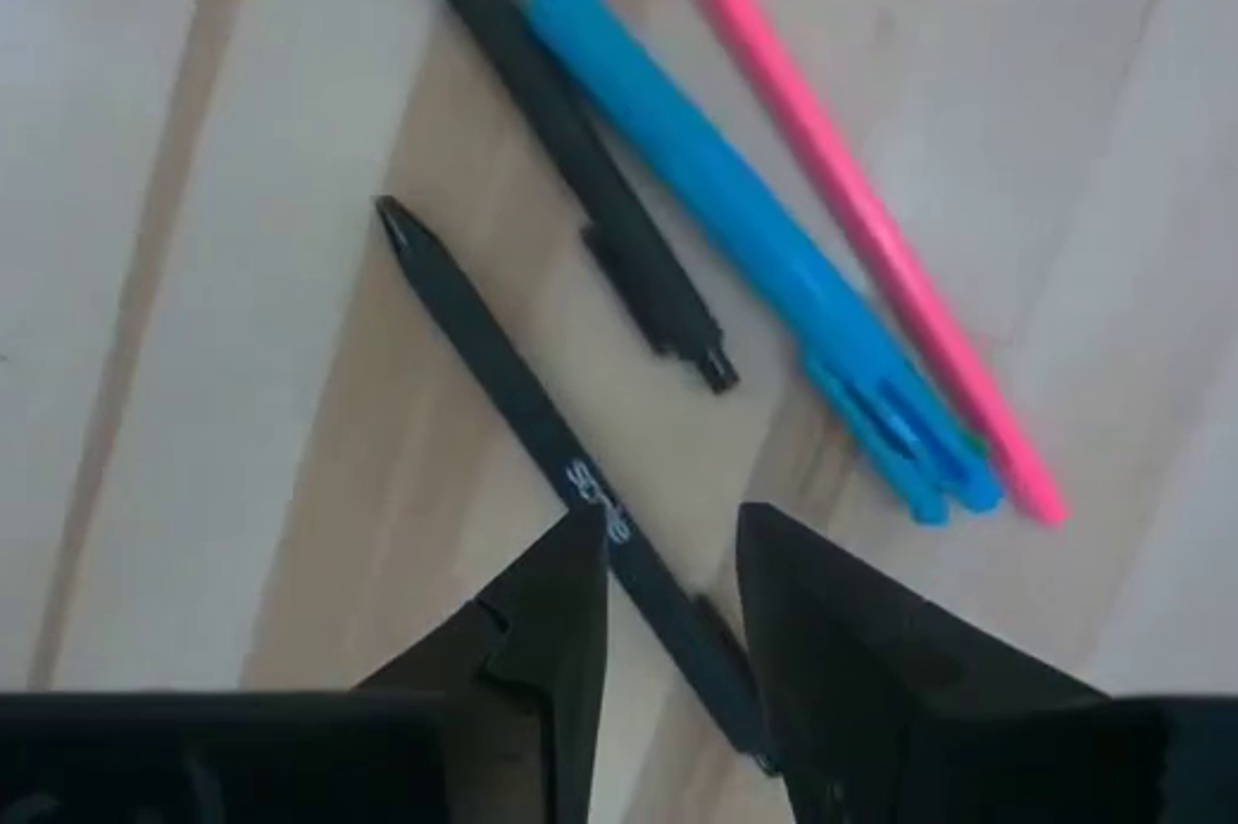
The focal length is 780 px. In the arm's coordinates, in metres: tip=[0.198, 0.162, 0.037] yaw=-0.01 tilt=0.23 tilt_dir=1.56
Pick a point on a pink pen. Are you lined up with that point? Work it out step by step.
Pink pen: at (872, 229)
Spot straight below the gripper: (650, 455)
Gap right in the image ~ 0.045 m
Gap up in the image ~ 0.046 m
Image right, in the arm's axes = (cos(yaw), sin(yaw)) = (cos(-0.01), sin(-0.01)) = (1.000, -0.010)
Image up, in the arm's axes = (-sin(yaw), cos(yaw)) = (0.010, 1.000)
Move = gap right * image right + gap up * image up = 0.045 * (1.000, -0.010) + 0.046 * (0.010, 1.000) = (0.045, 0.046) m
Goal = tip + move = (0.198, 0.162) + (0.045, 0.046) = (0.243, 0.208) m
Distance to move = sqrt(0.045**2 + 0.046**2) = 0.064 m
Lined up (within 0.02 m)? 0.064 >= 0.02, so no
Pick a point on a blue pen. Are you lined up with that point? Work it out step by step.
Blue pen: at (751, 229)
Spot straight below the gripper: (650, 455)
Gap right in the image ~ 0.019 m
Gap up in the image ~ 0.045 m
Image right, in the arm's axes = (cos(yaw), sin(yaw)) = (cos(-0.01), sin(-0.01)) = (1.000, -0.010)
Image up, in the arm's axes = (-sin(yaw), cos(yaw)) = (0.010, 1.000)
Move = gap right * image right + gap up * image up = 0.019 * (1.000, -0.010) + 0.045 * (0.010, 1.000) = (0.019, 0.045) m
Goal = tip + move = (0.198, 0.162) + (0.019, 0.045) = (0.217, 0.207) m
Distance to move = sqrt(0.019**2 + 0.045**2) = 0.049 m
Lined up (within 0.02 m)? 0.049 >= 0.02, so no
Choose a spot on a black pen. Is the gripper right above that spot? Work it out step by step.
Black pen: at (527, 396)
Spot straight below the gripper: (650, 455)
Gap right in the image ~ -0.025 m
Gap up in the image ~ 0.013 m
Image right, in the arm's axes = (cos(yaw), sin(yaw)) = (cos(-0.01), sin(-0.01)) = (1.000, -0.010)
Image up, in the arm's axes = (-sin(yaw), cos(yaw)) = (0.010, 1.000)
Move = gap right * image right + gap up * image up = -0.025 * (1.000, -0.010) + 0.013 * (0.010, 1.000) = (-0.025, 0.013) m
Goal = tip + move = (0.198, 0.162) + (-0.025, 0.013) = (0.173, 0.175) m
Distance to move = sqrt((-0.025)**2 + 0.013**2) = 0.028 m
Lined up (within 0.02 m)? 0.028 >= 0.02, so no
